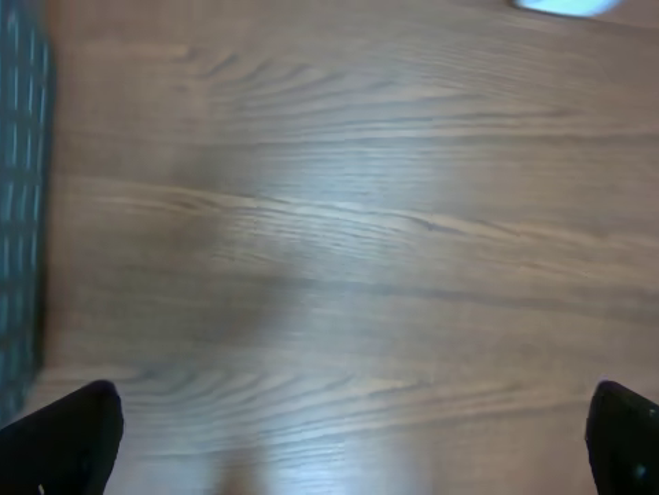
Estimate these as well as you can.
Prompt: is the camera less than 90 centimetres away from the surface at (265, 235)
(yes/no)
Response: yes

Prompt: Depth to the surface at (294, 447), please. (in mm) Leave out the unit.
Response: 422

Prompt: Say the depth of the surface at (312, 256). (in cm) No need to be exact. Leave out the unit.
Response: 41

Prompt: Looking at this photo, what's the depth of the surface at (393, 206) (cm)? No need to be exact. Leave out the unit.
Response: 42

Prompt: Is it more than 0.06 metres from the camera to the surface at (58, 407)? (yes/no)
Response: yes

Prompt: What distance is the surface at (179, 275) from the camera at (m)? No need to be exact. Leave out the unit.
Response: 0.40

